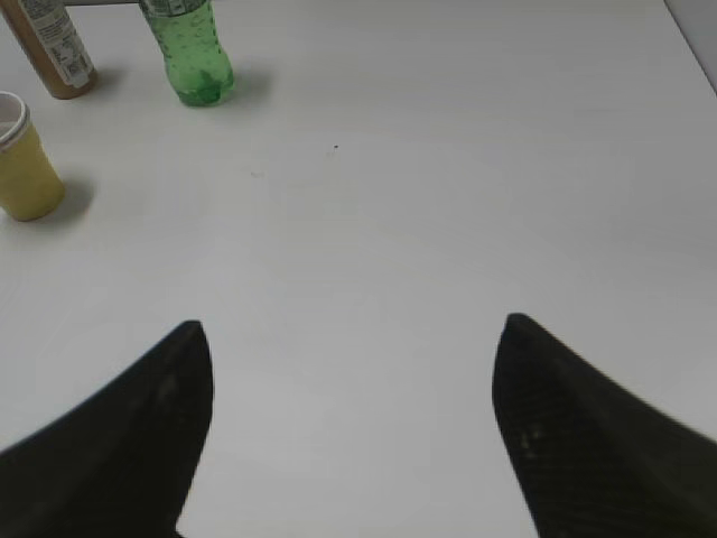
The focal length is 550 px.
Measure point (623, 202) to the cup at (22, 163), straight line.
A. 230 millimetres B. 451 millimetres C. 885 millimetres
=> B
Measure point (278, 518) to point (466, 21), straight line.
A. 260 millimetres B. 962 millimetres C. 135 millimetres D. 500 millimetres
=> D
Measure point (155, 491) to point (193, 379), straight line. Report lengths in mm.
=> 22 millimetres.
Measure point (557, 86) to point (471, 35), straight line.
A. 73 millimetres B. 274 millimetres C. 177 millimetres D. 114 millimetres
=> D
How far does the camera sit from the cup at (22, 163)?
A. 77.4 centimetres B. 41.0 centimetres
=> B
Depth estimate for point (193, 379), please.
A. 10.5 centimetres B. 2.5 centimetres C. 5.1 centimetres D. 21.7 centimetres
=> A
